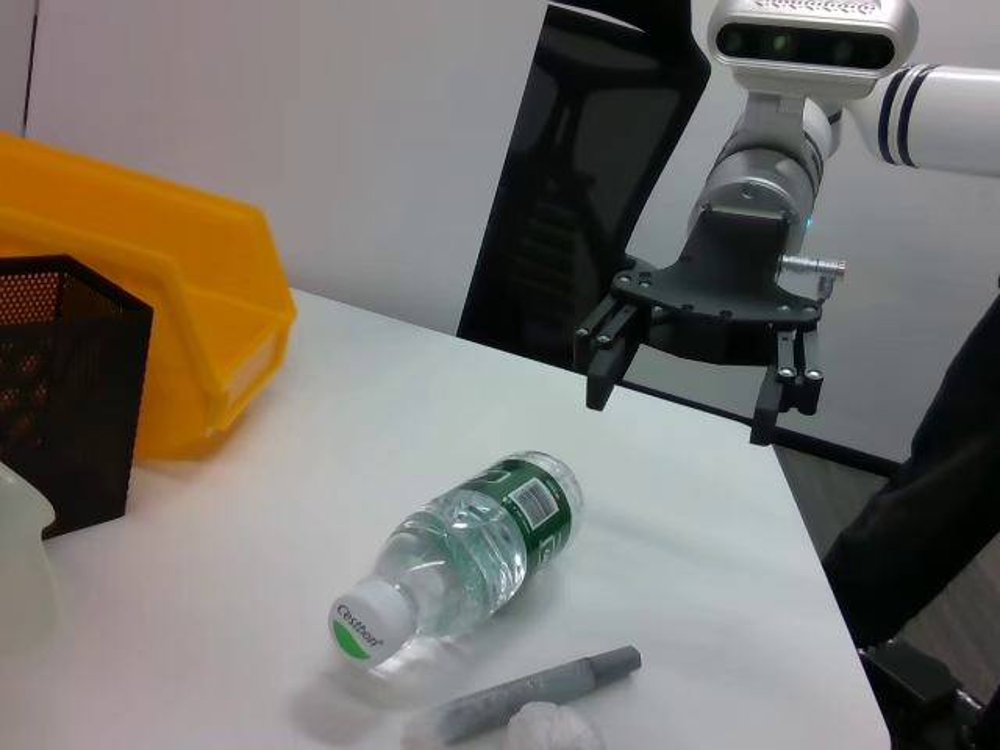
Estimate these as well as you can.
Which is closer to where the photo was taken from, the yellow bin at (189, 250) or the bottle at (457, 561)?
the bottle
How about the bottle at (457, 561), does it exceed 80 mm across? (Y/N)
N
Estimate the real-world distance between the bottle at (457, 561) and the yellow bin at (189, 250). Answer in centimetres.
28.3 cm
